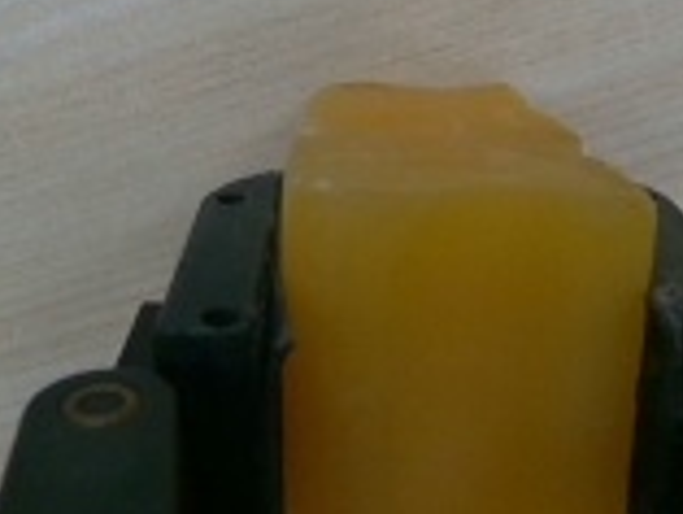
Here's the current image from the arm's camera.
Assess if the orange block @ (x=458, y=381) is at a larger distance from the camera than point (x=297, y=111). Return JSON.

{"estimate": false}

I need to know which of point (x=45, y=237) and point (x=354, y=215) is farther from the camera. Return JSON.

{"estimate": "point (x=45, y=237)"}

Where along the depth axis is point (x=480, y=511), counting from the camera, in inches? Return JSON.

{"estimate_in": 3.3}

